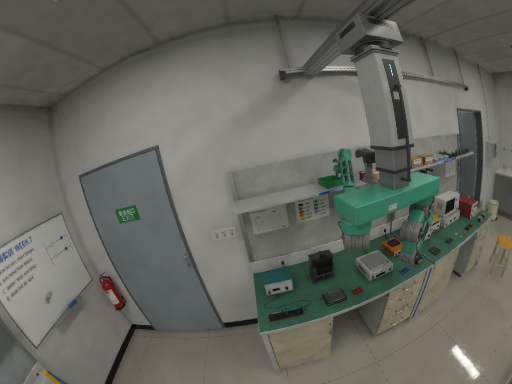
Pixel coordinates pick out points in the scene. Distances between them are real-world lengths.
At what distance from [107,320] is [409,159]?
3.022 m

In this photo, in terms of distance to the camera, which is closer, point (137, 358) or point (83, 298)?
point (83, 298)

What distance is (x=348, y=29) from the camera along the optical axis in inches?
22.03

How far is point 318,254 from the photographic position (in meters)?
1.434

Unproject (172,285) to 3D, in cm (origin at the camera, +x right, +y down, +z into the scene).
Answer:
(-85.1, 95.3, 172.8)

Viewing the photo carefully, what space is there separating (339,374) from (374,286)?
3.002ft

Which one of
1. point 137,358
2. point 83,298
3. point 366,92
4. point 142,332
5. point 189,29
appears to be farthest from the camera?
point 142,332

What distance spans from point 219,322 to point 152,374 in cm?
105.2

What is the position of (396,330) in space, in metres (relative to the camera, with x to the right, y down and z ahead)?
(1.427, 1.406, 1.280)

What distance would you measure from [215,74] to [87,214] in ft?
6.003

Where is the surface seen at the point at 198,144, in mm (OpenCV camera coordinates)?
(-443, -366, 1444)

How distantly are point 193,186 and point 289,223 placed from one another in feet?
2.788

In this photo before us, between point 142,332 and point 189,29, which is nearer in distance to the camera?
point 189,29

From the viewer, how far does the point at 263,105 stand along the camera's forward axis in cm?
140.9

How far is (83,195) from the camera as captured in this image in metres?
1.445

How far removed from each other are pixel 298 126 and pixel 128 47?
157.9 centimetres

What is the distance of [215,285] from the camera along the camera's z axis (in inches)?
69.59

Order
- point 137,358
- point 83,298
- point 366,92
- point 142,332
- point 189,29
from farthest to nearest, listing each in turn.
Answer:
1. point 142,332
2. point 137,358
3. point 83,298
4. point 189,29
5. point 366,92

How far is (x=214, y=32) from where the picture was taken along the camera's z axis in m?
1.218

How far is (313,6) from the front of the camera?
3.385 feet

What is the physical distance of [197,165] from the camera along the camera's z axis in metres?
1.483

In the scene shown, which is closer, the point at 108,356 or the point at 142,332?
the point at 108,356

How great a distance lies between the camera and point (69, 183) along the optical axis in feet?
4.586
